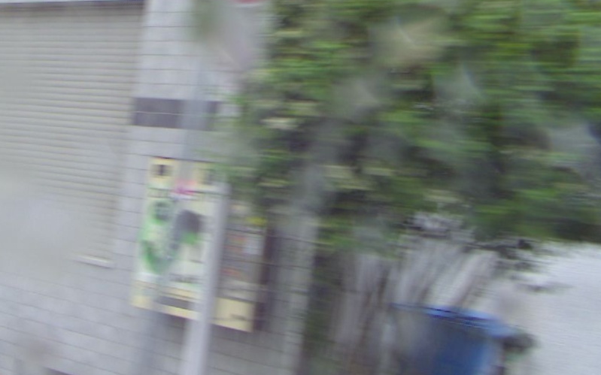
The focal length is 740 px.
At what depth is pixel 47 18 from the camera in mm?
6063

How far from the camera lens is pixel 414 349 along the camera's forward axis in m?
4.08

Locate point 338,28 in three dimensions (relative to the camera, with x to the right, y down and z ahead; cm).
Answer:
(14, -62, 313)

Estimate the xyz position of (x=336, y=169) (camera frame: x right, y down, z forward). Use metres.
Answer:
(0.14, -0.07, 3.14)

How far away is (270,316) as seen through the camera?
4.93 metres

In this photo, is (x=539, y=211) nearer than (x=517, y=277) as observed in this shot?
Yes

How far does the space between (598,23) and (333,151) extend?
3.33 ft

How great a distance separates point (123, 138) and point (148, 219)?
914 mm

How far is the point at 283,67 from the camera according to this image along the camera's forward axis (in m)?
3.31

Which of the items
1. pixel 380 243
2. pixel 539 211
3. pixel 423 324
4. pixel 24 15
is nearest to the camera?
pixel 539 211

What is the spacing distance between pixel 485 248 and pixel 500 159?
1.08 ft

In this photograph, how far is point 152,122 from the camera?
548cm

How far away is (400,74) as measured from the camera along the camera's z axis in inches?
116

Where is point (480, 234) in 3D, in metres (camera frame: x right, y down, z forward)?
(0.64, 0.17, 2.89)

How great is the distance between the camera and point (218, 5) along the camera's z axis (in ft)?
9.93

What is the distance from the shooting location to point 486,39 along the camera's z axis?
2889 mm

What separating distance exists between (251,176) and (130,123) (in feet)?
8.89

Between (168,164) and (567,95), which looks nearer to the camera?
(567,95)

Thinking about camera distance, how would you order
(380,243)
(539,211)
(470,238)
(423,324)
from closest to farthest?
(539,211) < (380,243) < (470,238) < (423,324)

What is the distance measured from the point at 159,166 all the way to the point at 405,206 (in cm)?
245

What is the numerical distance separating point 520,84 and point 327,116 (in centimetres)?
71

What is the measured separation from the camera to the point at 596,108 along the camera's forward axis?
9.49 feet
